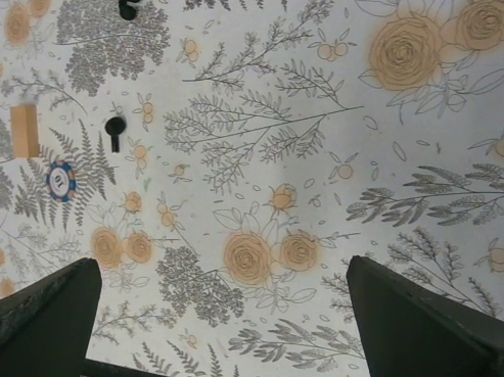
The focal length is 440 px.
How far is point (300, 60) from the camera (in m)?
0.289
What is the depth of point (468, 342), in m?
0.076
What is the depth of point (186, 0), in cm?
32.8
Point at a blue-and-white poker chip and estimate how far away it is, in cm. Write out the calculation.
Position in the image: (60, 180)
Opposite edges: (54, 163), (69, 200)
Apparent span = sqrt((69 - 54)^2 + (200 - 163)^2) = 40 px
Physical span ≈ 3.9 cm
Depth = focal length * physical span / apparent span = 440 * 3.9 / 40 = 42.9 cm
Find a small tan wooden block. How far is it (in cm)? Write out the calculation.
Position in the image: (25, 116)
Opposite edges: (22, 105), (26, 156)
Apparent span = sqrt((26 - 22)^2 + (156 - 105)^2) = 51 px
Physical span ≈ 4.9 cm
Depth = focal length * physical span / apparent span = 440 * 4.9 / 51 = 42.3 cm
